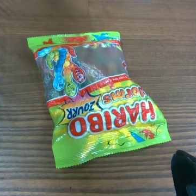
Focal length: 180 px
<question>Still short of the green Haribo bag near [92, 98] after the jaws advance 6 centimeters straight ahead? Format: JSON</question>
<answer>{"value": true}</answer>
<question>Hey, is the hand aimed at the green Haribo bag near [92, 98] to within about 1 centimeter? Format: JSON</question>
<answer>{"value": false}</answer>
